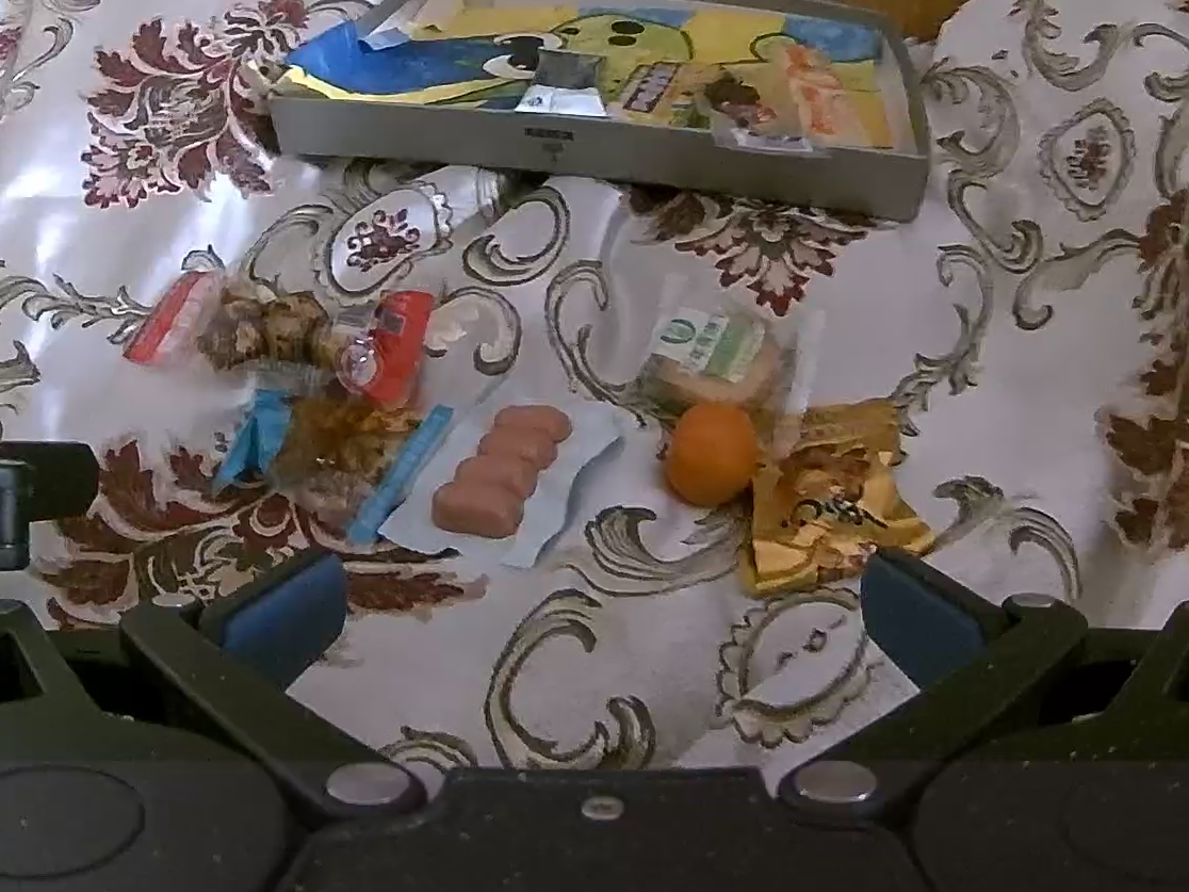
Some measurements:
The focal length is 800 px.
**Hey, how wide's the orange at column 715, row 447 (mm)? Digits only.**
32

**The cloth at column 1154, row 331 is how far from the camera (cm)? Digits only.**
25.9

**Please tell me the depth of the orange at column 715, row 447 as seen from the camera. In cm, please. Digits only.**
27.4

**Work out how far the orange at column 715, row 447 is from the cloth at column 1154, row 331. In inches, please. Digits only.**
7.2

